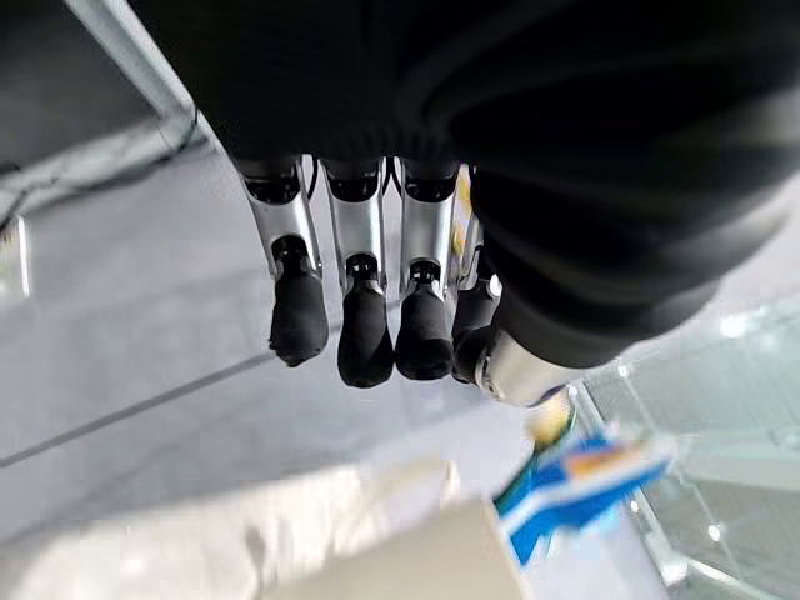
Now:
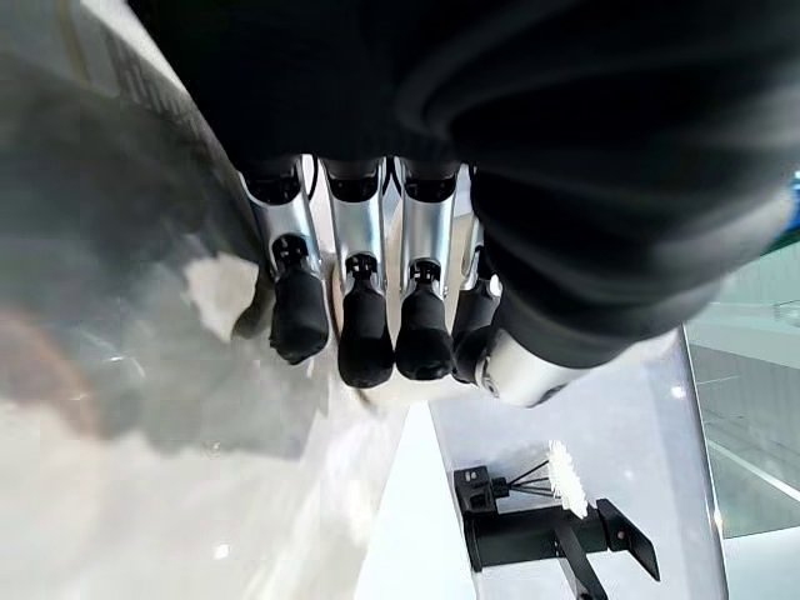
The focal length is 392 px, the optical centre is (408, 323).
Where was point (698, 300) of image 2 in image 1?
on the gripper
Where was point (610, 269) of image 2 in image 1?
on the gripper
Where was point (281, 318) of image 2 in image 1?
on the gripper
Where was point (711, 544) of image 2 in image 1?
out of view
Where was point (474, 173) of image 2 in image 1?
on the gripper
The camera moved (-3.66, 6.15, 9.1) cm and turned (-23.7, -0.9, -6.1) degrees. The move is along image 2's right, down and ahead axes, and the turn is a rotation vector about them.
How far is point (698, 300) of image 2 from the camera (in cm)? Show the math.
In image 1: it moves with the camera, so can't triangulate
Estimated depth ~ 6.2 cm
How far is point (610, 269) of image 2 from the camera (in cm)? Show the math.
In image 1: it moves with the camera, so can't triangulate
Estimated depth ~ 5.6 cm
